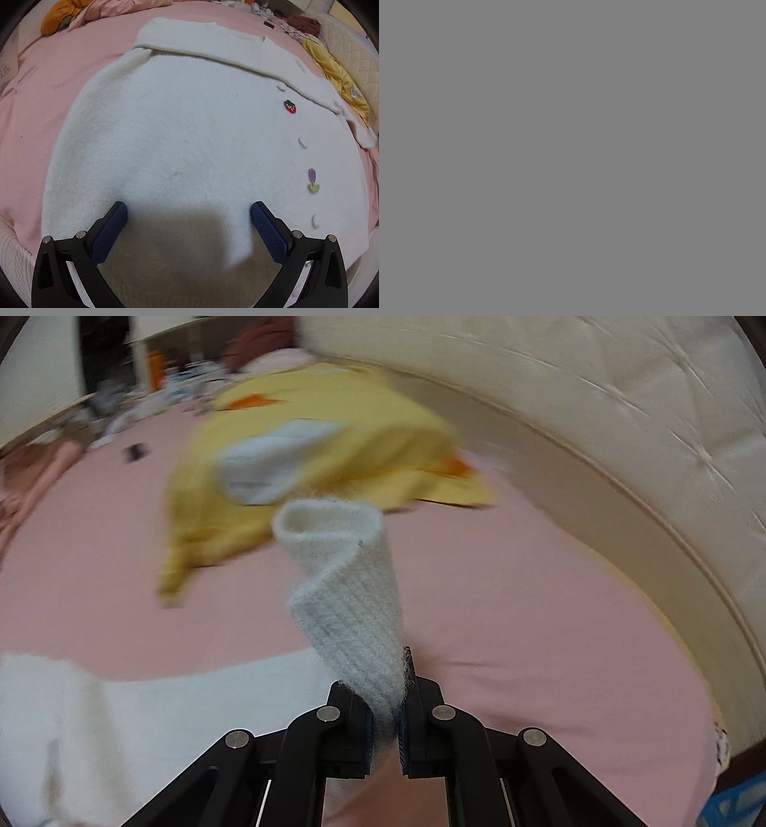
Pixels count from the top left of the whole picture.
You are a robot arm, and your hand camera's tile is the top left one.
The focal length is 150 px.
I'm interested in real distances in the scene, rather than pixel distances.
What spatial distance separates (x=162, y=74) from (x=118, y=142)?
0.095 m

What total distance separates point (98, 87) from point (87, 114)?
1.14 inches

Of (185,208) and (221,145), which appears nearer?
(185,208)

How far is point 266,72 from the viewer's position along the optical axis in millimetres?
176

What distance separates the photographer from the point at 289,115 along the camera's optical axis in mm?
146

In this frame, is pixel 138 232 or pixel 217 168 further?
pixel 217 168

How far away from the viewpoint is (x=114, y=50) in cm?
16.4

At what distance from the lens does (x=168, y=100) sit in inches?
4.96

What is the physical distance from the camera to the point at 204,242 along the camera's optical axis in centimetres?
8.7

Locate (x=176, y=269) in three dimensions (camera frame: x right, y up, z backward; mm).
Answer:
(-8, -71, -77)

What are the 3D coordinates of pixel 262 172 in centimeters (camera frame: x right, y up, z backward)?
(6.1, -0.9, -11.1)

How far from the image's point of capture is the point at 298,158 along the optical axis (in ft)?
0.399

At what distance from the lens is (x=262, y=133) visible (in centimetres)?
12.7

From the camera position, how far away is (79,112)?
93 mm

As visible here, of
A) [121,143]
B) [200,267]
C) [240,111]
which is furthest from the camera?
[240,111]

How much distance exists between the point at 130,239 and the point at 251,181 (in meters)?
0.099

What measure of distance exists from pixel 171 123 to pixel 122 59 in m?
0.107

